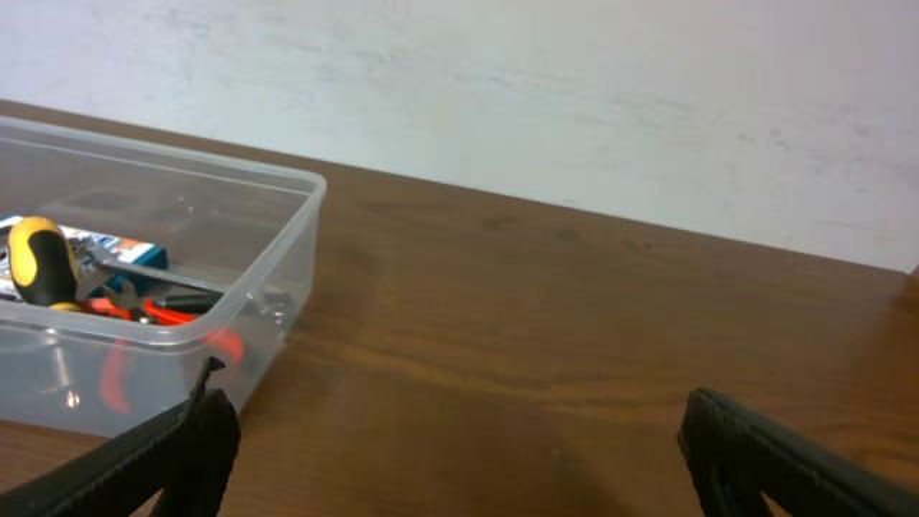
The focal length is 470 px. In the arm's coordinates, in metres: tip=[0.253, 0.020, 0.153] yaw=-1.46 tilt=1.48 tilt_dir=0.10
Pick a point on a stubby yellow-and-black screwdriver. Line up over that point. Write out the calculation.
Stubby yellow-and-black screwdriver: at (43, 260)
Going straight down, the gripper lands: below the image
Gap right in the image ≈ -0.229 m
Gap up in the image ≈ 0.164 m
Image right, in the arm's axes = (cos(yaw), sin(yaw)) = (cos(-1.46), sin(-1.46)) = (0.111, -0.994)
Image up, in the arm's axes = (-sin(yaw), cos(yaw)) = (0.994, 0.111)
Move = gap right × image right + gap up × image up = -0.229 × (0.111, -0.994) + 0.164 × (0.994, 0.111) = (0.138, 0.246) m
Goal = tip + move = (0.253, 0.020) + (0.138, 0.246) = (0.391, 0.266) m
Distance to move = √(0.138² + 0.246²) = 0.282 m
Already lined up (within 0.02 m)? 0.282 ≥ 0.02, so no
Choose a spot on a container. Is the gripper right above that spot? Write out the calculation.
Container: at (96, 371)
Going straight down, the gripper lands: below the image
Gap right in the image ≈ -0.152 m
Gap up in the image ≈ 0.089 m
Image right, in the arm's axes = (cos(yaw), sin(yaw)) = (cos(-1.46), sin(-1.46)) = (0.111, -0.994)
Image up, in the arm's axes = (-sin(yaw), cos(yaw)) = (0.994, 0.111)
Move = gap right × image right + gap up × image up = -0.152 × (0.111, -0.994) + 0.089 × (0.994, 0.111) = (0.072, 0.161) m
Goal = tip + move = (0.253, 0.020) + (0.072, 0.161) = (0.325, 0.181) m
Distance to move = √(0.072² + 0.161²) = 0.176 m
Lined up (within 0.02 m)? 0.176 ≥ 0.02, so no
